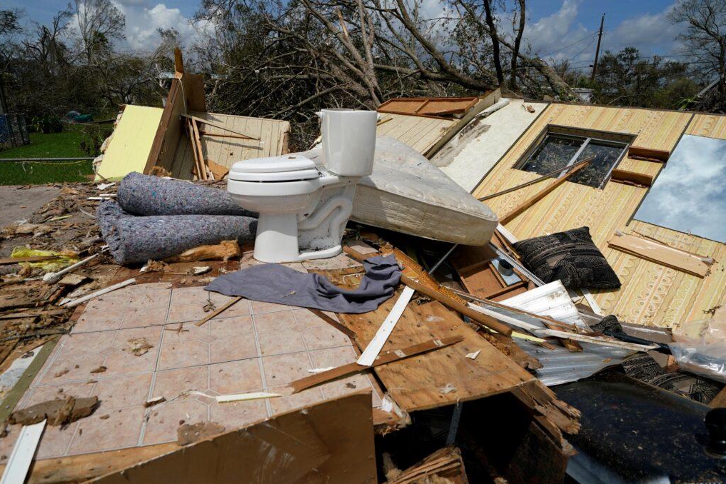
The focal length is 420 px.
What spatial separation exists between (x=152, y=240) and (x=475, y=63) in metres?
8.27

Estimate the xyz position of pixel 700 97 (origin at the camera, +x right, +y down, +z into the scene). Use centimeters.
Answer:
(725, -310, 937)

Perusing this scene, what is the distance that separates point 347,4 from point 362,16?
0.59 meters

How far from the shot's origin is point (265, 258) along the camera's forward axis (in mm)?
2865

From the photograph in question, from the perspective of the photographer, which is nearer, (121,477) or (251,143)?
(121,477)

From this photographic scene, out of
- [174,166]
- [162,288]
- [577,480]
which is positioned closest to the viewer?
[577,480]

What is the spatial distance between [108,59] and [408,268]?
24.3 meters

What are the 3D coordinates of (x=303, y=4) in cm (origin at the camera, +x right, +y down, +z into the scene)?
(-117, -456, 810)

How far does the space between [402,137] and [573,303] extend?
3.29m

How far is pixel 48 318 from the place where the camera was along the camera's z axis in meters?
2.02

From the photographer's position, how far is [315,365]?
1823 mm

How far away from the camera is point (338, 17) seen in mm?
8237

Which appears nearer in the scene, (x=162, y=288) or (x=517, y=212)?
(x=162, y=288)

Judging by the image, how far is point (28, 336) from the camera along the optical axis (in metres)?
1.87

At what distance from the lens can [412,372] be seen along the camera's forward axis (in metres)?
1.84

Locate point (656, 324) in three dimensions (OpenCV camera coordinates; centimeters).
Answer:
(236, 67, 346)

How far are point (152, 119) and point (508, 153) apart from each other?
4804 mm

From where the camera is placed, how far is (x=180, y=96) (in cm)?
537

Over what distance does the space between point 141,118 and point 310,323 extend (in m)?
5.07

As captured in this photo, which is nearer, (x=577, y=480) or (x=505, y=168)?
(x=577, y=480)

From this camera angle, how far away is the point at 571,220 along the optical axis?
437 cm

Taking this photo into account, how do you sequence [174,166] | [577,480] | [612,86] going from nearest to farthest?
[577,480]
[174,166]
[612,86]

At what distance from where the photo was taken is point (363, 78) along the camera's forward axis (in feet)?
26.7
